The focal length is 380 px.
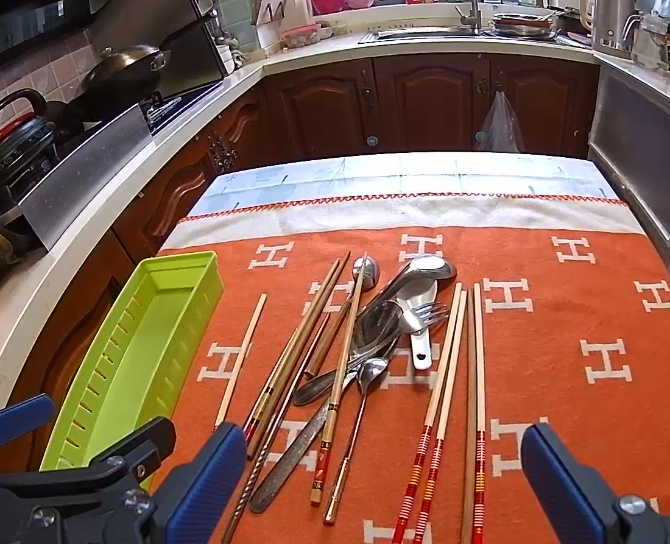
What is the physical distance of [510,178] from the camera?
1.568 ft

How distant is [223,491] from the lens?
3.64 inches

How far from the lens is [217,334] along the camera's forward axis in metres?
0.36

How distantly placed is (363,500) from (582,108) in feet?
4.24

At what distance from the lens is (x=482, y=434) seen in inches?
9.00

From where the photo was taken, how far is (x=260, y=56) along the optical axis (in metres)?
1.19

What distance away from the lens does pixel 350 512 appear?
214mm

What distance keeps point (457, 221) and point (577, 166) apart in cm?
27.7

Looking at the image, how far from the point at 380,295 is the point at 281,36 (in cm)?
139.9

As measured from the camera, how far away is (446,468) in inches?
8.74

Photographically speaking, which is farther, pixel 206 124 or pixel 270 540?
pixel 206 124

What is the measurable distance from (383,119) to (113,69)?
829mm

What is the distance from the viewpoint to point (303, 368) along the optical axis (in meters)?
0.31

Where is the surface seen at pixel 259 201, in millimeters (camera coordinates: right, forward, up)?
(-114, 549, 106)

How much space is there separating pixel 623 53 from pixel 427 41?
656 mm

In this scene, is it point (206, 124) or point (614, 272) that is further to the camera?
point (206, 124)

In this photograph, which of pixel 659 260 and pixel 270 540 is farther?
pixel 659 260

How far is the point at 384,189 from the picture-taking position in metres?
0.50

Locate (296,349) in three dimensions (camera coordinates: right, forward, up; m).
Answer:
(-0.035, 0.322, -0.067)

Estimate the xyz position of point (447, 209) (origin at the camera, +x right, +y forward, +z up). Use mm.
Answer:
(135, 437, 78)

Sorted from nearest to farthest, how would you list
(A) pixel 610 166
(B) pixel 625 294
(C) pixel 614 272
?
1. (B) pixel 625 294
2. (C) pixel 614 272
3. (A) pixel 610 166

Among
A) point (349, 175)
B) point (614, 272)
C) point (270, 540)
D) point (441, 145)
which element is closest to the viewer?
point (270, 540)

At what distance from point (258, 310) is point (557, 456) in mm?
322
